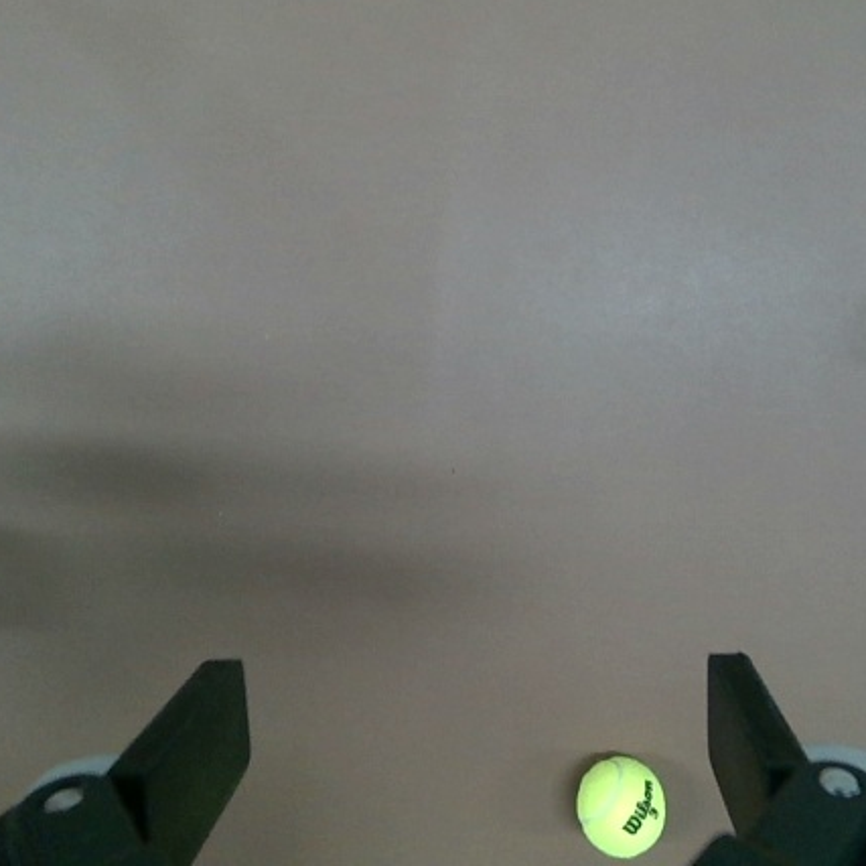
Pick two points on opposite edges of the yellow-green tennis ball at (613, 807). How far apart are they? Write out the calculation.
True span ≈ 6.5 cm
Opposite edges: (576, 807), (664, 807)
Apparent span = 664 - 576 = 88 px
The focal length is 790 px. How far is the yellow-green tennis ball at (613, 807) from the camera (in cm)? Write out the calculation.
Depth = focal length × true span / apparent span = 790 × 6.5 / 88 = 58.4 cm
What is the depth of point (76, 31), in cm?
61.4
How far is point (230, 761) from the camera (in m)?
0.142
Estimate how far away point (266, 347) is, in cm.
62.3
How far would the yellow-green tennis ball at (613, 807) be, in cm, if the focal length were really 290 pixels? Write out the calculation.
Depth = focal length × true span / apparent span = 290 × 6.5 / 88 = 21.4 cm
